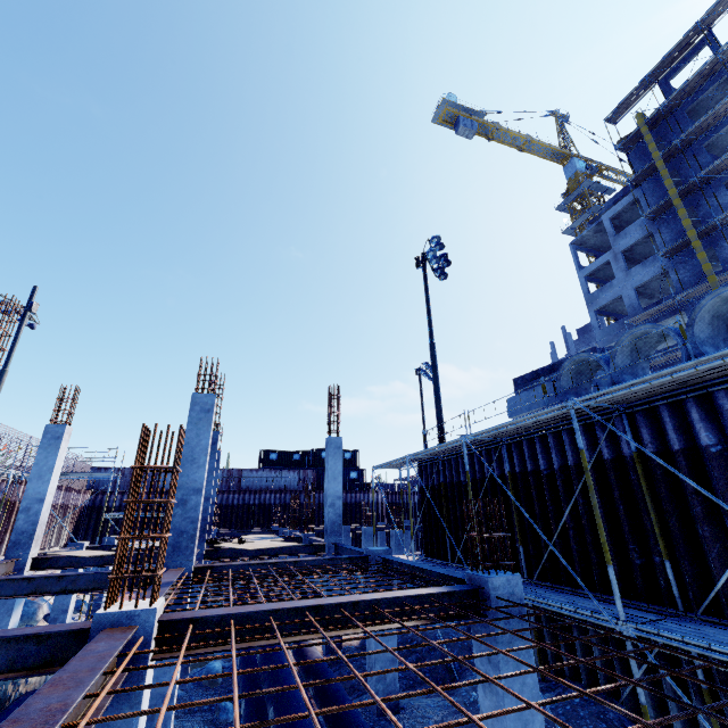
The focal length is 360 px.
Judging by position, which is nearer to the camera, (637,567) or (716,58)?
(637,567)

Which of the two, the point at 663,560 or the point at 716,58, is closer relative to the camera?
the point at 663,560

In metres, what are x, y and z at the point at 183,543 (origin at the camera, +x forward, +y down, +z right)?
(8.48, 4.18, -4.20)

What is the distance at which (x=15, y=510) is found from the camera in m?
20.9

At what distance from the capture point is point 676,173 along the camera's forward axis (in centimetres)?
2989

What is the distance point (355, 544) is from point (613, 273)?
38978mm

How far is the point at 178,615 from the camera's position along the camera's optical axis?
14.1 feet

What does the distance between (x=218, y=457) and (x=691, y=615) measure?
58.6 feet

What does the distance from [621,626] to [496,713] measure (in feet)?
18.6

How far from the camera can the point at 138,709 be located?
373cm

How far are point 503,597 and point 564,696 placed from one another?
312 centimetres

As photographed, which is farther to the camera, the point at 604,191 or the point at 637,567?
the point at 604,191

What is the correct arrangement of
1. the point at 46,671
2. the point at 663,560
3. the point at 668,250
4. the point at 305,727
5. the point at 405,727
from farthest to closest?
the point at 668,250 > the point at 405,727 > the point at 663,560 > the point at 305,727 > the point at 46,671

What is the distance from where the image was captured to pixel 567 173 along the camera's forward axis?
55.4 meters

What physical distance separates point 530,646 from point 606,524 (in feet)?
20.6

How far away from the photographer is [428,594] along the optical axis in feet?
17.0

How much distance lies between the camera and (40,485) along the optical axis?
11.9m

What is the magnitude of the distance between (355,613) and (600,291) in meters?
39.8

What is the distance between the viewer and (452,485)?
1444 centimetres

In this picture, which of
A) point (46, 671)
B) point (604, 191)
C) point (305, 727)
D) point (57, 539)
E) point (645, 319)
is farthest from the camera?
point (604, 191)

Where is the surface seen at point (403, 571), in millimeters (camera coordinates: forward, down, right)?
(8180, 4665, 882)

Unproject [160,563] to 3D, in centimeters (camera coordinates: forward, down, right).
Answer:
(440, 241, -245)

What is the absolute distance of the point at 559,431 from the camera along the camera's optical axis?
9977mm
